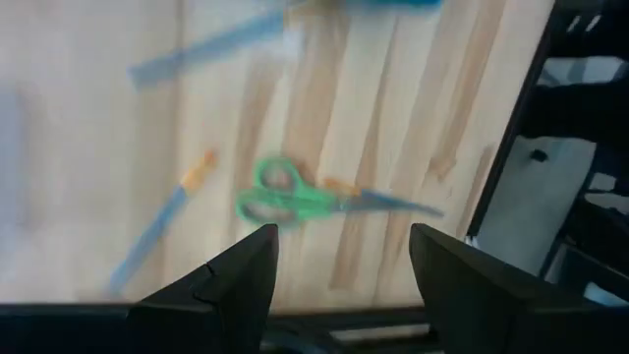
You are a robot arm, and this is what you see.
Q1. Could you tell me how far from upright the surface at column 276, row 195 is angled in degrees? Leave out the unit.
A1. 83

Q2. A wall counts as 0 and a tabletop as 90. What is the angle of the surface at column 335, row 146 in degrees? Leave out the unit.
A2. 90

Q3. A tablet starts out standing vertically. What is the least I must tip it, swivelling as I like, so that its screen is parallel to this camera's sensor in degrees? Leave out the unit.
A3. 63

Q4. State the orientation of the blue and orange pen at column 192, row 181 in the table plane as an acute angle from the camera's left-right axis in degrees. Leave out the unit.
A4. 50

